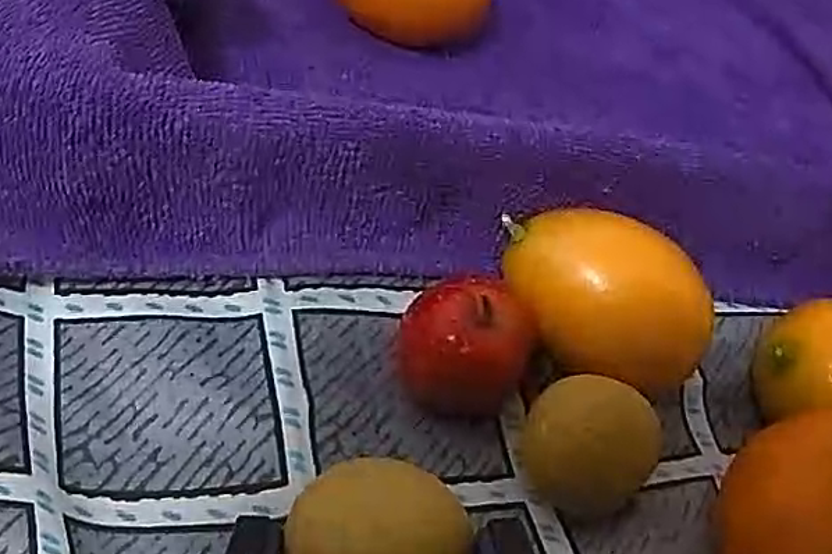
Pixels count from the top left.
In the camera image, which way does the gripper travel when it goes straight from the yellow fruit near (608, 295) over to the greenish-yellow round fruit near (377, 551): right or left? Left
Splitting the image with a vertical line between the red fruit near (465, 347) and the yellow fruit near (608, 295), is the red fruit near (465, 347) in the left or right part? Left
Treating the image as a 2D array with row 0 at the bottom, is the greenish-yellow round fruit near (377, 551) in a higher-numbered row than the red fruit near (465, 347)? No
